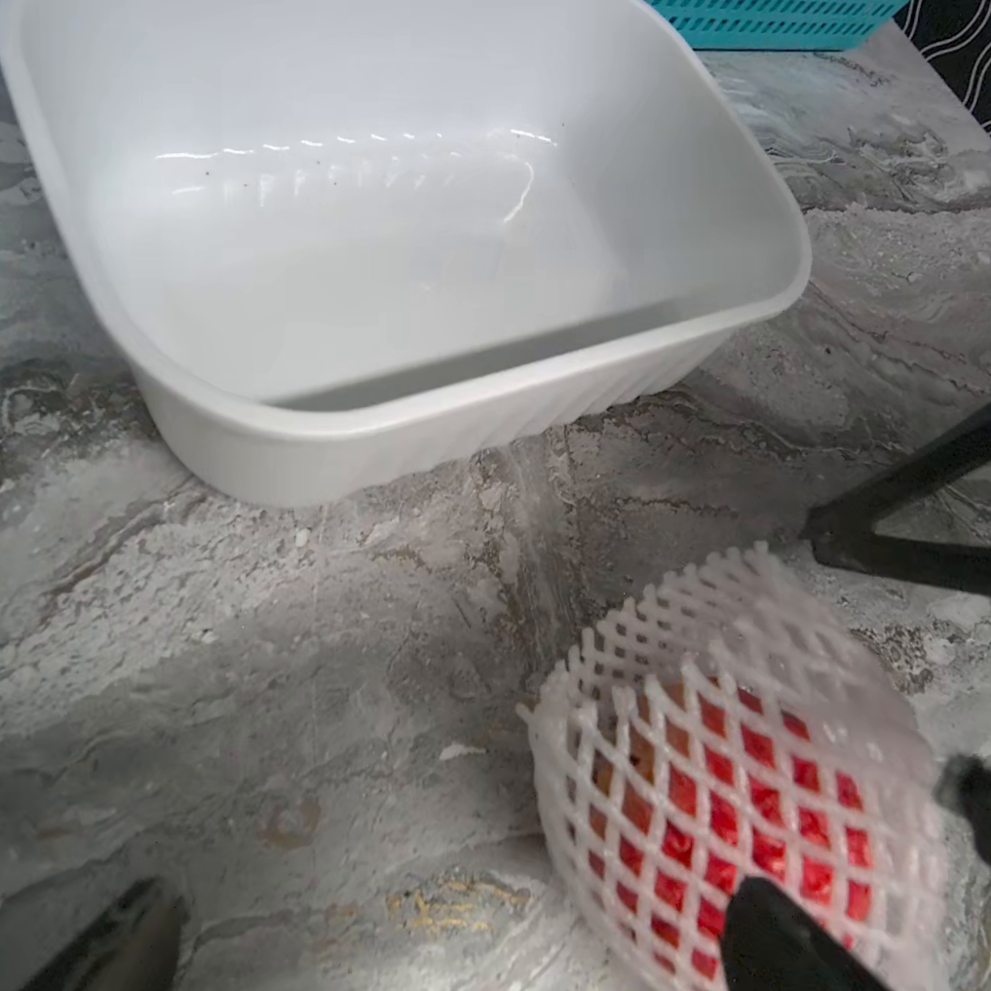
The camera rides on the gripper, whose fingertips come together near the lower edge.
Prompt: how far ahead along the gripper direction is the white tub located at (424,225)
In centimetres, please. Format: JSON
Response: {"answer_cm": 22.8}

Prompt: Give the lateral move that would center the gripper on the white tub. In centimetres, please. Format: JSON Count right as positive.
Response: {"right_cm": -1.4}

